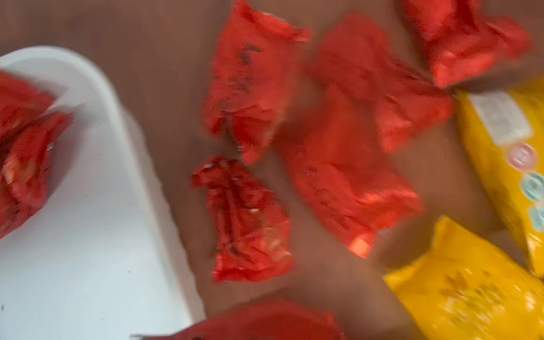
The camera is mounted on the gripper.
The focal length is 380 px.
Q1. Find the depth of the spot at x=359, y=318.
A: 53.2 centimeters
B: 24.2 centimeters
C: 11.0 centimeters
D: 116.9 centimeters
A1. B

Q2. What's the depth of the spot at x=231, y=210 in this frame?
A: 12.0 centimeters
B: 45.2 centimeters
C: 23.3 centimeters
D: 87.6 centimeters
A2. C

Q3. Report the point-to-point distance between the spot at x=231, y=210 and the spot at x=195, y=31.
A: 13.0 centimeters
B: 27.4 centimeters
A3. A

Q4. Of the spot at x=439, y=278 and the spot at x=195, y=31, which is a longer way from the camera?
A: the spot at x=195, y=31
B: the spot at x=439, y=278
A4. A

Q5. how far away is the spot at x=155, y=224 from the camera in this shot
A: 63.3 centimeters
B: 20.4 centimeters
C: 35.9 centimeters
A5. B

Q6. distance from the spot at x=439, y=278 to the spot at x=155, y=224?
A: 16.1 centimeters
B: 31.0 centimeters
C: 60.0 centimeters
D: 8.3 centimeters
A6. A

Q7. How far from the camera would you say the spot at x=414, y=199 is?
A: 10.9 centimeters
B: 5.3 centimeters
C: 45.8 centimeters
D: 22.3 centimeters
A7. D

